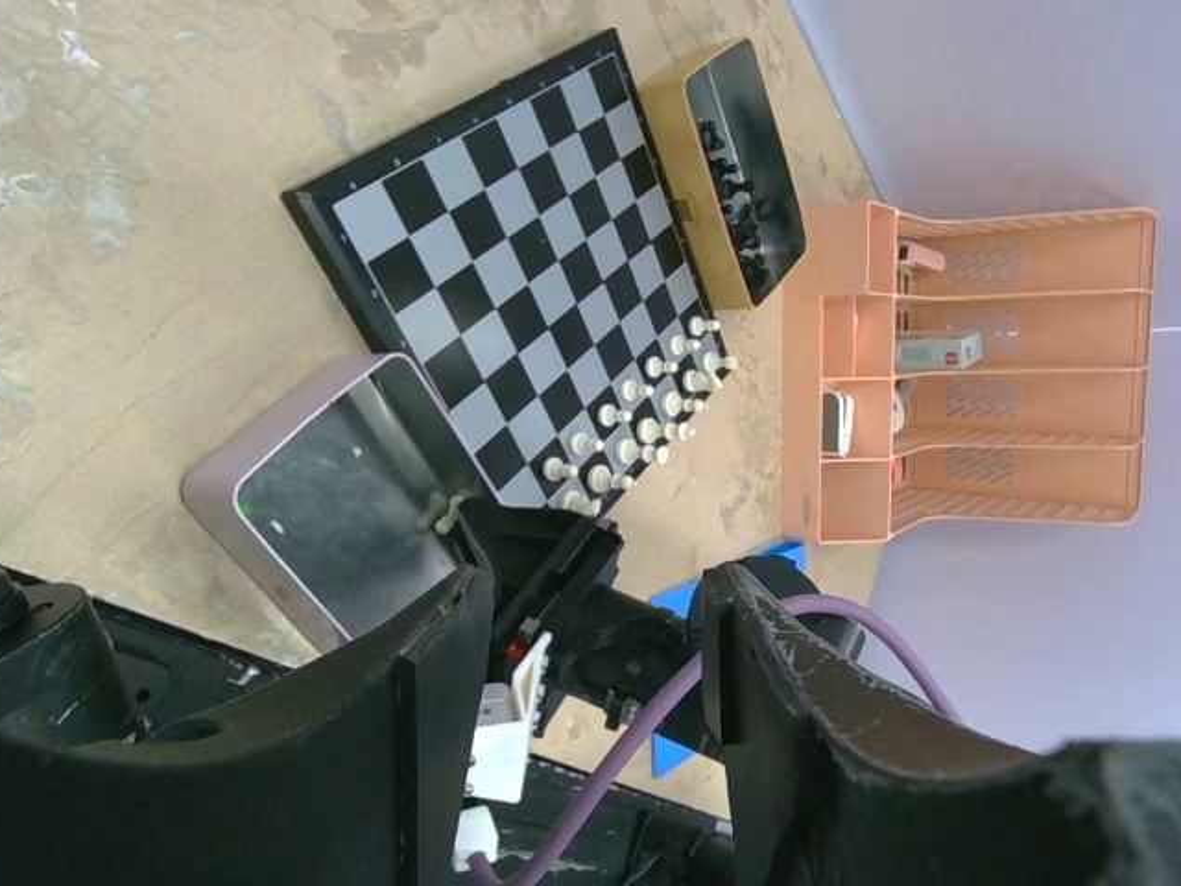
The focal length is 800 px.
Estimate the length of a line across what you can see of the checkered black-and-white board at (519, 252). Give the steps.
Real size ≈ 27.5 cm
Edges: (449, 113), (633, 477)
Size in the image = √((633 − 449)² + (477 − 113)²) = 408 px
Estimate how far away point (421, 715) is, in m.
0.097
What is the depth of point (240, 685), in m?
0.393
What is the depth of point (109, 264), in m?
0.339
